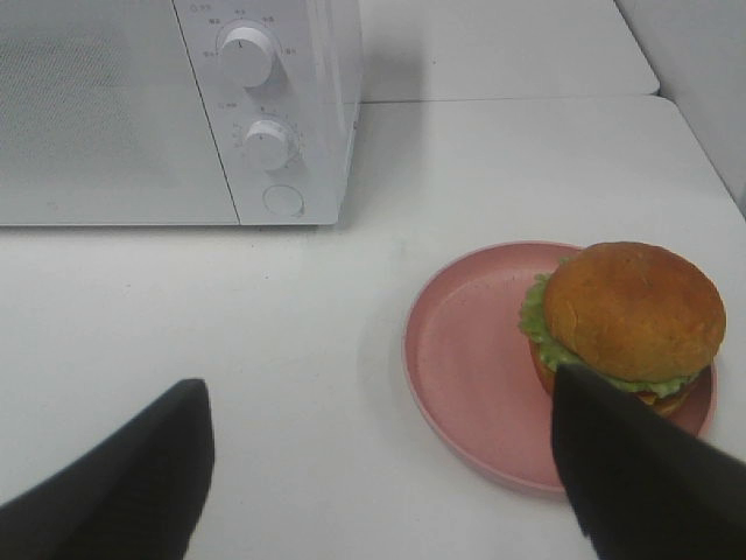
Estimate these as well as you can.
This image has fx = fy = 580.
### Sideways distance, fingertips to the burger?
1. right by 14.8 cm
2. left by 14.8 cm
1

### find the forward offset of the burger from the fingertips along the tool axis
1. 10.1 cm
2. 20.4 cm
2

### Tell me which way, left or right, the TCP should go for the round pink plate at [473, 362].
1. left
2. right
2

